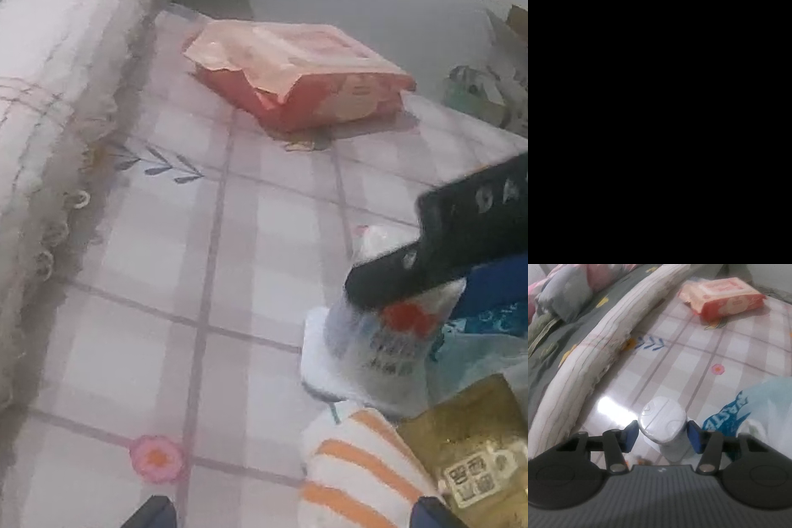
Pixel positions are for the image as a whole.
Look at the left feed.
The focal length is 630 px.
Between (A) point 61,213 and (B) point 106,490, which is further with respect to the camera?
(A) point 61,213

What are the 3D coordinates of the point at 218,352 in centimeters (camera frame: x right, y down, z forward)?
(-2.0, 3.9, 27.5)

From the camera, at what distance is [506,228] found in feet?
0.512

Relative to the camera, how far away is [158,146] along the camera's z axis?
15.63 inches

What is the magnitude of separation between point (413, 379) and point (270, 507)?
83 mm

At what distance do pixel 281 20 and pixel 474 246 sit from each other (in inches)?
76.15

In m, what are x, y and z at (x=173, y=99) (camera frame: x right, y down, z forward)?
(-0.067, -0.124, 0.459)

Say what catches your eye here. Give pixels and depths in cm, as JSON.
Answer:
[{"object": "roll", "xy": [386, 336], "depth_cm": 24.3}, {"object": "gold packet", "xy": [493, 471], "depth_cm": 20.9}, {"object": "orange-striped cloth", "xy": [374, 514], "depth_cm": 18.6}]

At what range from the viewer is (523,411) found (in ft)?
0.777

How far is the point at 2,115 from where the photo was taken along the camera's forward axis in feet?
0.857

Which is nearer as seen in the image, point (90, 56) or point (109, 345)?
point (109, 345)

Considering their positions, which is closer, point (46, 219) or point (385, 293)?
point (385, 293)

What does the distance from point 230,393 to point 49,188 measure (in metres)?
0.118

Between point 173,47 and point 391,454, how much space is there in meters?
0.443

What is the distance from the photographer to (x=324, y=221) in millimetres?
395

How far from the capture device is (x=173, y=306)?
0.943 ft

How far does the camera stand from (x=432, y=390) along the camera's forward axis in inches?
10.74

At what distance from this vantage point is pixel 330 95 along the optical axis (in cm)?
48.2
